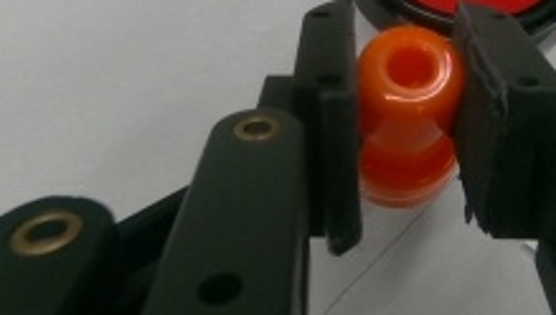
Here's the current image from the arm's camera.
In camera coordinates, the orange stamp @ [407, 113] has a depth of 9 cm.
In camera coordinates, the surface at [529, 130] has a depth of 8 cm.
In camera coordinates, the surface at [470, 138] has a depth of 9 cm.
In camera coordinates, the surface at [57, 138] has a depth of 14 cm.
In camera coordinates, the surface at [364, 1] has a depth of 14 cm.
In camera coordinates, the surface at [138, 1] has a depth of 16 cm.
